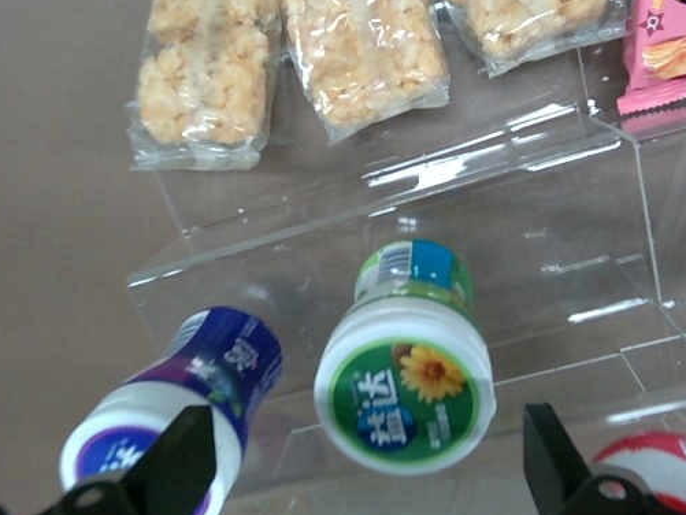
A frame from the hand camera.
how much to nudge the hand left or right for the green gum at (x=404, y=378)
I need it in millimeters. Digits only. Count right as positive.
+9

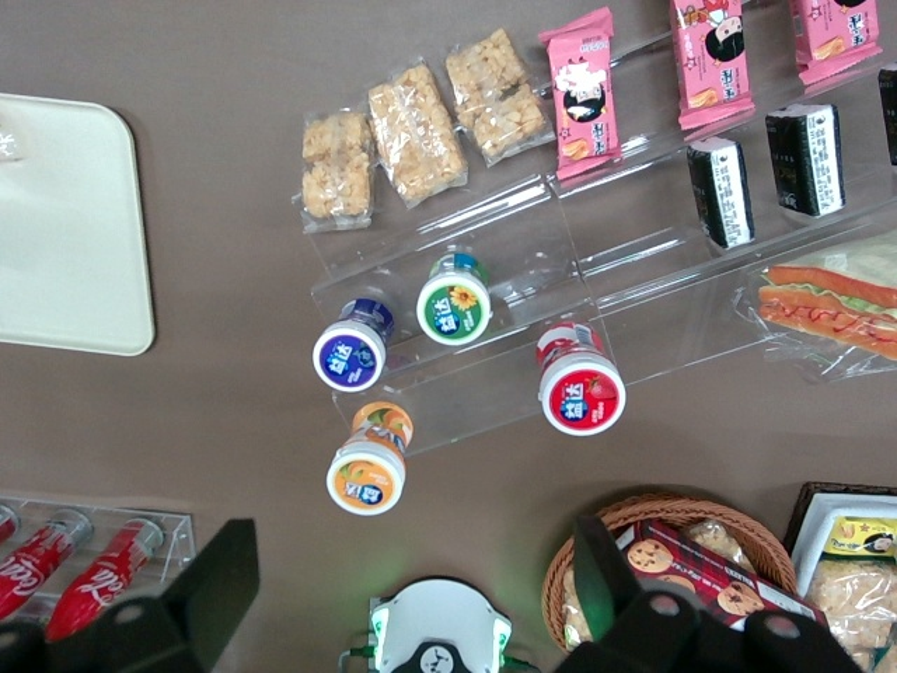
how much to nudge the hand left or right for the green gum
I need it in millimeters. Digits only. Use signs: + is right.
+8

